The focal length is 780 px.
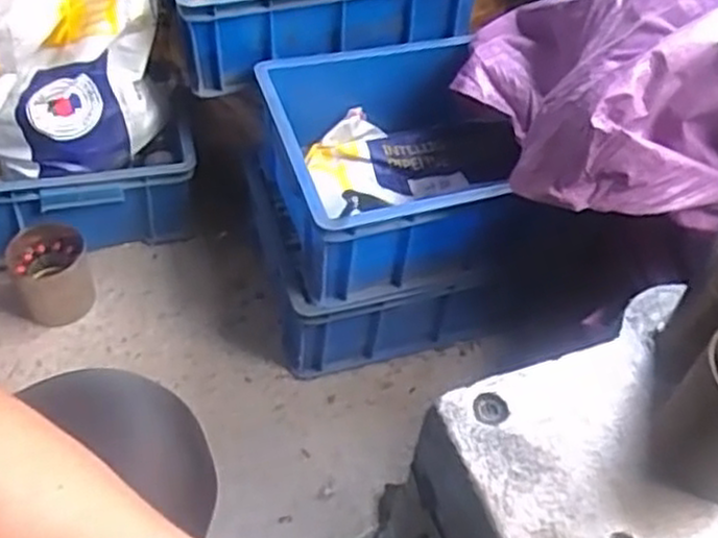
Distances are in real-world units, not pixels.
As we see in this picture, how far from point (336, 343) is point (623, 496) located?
54.9 cm

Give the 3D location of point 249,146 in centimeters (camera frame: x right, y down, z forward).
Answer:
(-15.0, -16.9, 105.9)

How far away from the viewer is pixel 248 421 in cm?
95.4

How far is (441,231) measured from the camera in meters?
0.857

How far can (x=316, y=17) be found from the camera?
0.927 m

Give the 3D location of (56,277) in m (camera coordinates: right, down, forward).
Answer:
(-0.382, 0.009, 0.994)

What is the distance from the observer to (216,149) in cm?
107.3

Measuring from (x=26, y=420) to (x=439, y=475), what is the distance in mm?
258

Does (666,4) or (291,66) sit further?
(291,66)

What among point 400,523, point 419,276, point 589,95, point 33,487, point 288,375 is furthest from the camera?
point 288,375

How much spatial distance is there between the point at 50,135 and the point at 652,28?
70.5cm

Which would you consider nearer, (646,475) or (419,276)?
(646,475)

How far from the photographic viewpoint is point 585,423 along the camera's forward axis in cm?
48.6

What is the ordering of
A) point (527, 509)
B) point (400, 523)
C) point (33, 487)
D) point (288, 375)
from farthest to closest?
point (288, 375)
point (400, 523)
point (527, 509)
point (33, 487)

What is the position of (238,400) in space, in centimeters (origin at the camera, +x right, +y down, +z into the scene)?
(-14.6, 15.7, 97.1)

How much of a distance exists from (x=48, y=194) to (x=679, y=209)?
75.1cm

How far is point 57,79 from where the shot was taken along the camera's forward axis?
92.0cm

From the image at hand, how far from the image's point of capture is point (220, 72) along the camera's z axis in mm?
963

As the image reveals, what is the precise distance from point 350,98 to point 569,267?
13.97 inches

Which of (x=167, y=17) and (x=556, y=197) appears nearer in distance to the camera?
(x=556, y=197)

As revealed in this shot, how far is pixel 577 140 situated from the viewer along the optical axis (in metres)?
0.698

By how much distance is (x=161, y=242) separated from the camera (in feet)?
3.611

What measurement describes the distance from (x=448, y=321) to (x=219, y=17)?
467mm
